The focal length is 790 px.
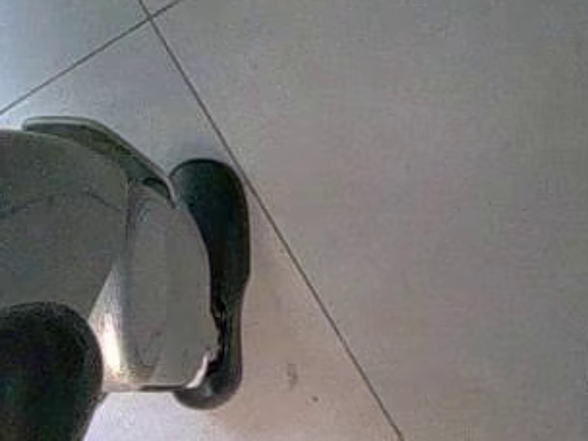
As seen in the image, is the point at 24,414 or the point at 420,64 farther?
the point at 420,64

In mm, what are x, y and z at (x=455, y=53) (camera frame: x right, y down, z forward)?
(120, -124, 584)

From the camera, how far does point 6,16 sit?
1.950 ft

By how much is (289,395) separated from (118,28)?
1.016 feet

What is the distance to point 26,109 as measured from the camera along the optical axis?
60.1cm

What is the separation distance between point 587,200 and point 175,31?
0.335 meters

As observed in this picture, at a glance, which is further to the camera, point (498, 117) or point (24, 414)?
point (498, 117)

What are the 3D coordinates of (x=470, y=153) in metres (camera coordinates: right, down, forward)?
(0.134, -0.050, 0.592)

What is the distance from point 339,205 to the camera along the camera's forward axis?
1.975ft

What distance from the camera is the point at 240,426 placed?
0.624m

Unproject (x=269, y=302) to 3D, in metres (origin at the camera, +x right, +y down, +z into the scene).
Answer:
(-0.019, 0.065, 0.615)

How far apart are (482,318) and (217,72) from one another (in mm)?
277

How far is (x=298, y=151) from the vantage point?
23.59 inches

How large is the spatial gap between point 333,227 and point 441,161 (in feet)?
0.315

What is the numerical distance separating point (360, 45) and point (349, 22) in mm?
19

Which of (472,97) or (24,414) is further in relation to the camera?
(472,97)

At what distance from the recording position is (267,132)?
0.598m

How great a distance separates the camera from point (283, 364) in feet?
2.030

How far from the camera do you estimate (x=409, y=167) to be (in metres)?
0.596

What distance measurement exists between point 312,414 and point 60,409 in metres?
0.545

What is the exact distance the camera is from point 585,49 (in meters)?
0.579
